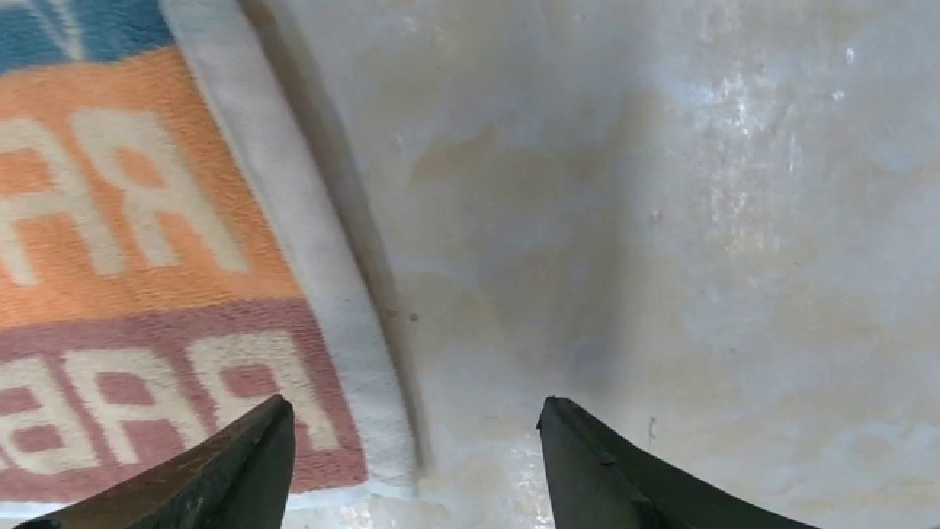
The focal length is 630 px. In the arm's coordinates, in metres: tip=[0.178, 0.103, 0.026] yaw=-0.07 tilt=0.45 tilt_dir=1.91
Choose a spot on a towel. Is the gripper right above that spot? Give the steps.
Towel: at (92, 284)
Where the gripper would land: (433, 374)
Error right in the picture ≈ -0.093 m
Error up in the picture ≈ 0.019 m
Picture right, in the arm's axes = (cos(yaw), sin(yaw)) = (cos(-0.07), sin(-0.07)) = (0.998, -0.070)
Picture up, in the arm's axes = (-sin(yaw), cos(yaw)) = (0.070, 0.998)
Move = error right · picture right + error up · picture up = -0.093 · (0.998, -0.070) + 0.019 · (0.070, 0.998) = (-0.091, 0.025) m
New position = tip + move = (0.178, 0.103) + (-0.091, 0.025) = (0.087, 0.128) m
Distance to move = √((-0.091)² + 0.025²) = 0.094 m
Lined up (within 0.02 m)? 0.094 ≥ 0.02, so no
